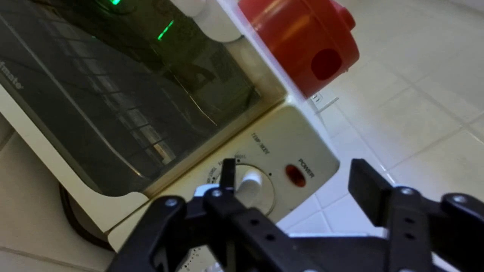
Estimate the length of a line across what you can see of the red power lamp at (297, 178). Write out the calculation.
Actual span ≈ 1.7 cm
Edge pixels: (287, 165), (303, 186)
Span in pixels = √((303 - 287)² + (186 - 165)²) = 26 px
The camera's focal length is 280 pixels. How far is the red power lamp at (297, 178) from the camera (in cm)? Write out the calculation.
Depth = focal length · actual span / span in pixels = 280 · 1.7 / 26 = 18.3 cm
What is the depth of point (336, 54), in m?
0.254
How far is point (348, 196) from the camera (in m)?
0.411
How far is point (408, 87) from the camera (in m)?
0.453
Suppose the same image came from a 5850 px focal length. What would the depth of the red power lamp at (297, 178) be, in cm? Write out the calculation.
Depth = focal length · actual span / span in pixels = 5850 · 1.7 / 26 = 382.5 cm
